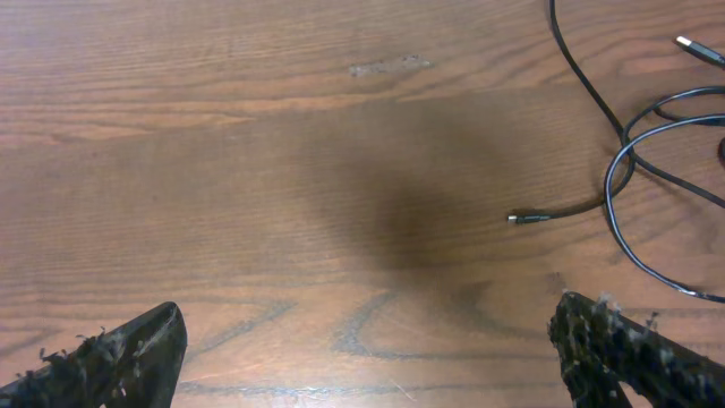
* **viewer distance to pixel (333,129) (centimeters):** 35
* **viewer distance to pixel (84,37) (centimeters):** 41
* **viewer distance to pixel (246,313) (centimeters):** 30
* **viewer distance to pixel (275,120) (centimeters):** 36
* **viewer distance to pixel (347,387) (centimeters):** 27
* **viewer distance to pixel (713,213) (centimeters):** 31
